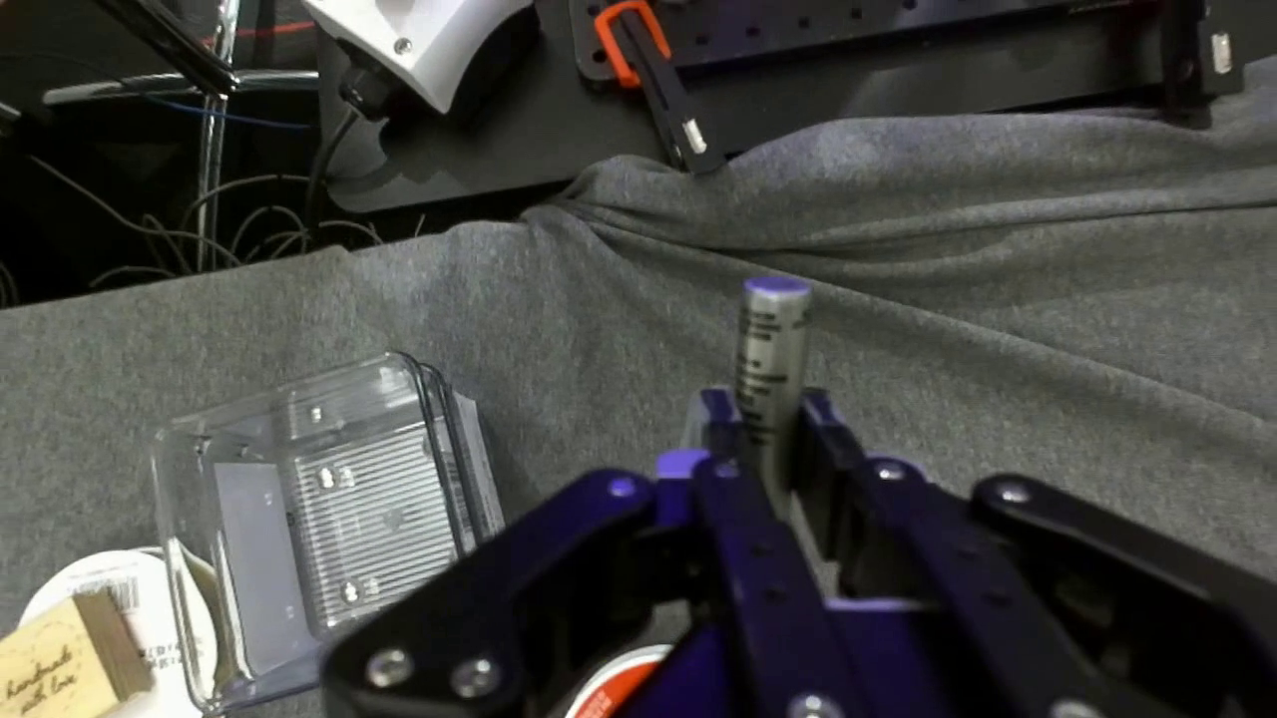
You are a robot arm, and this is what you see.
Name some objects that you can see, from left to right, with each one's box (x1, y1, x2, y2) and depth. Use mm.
- gray cloth: [0, 61, 1277, 626]; 339 mm
- white round lid: [20, 550, 217, 718]; 331 mm
- clear plastic container: [150, 353, 502, 714]; 325 mm

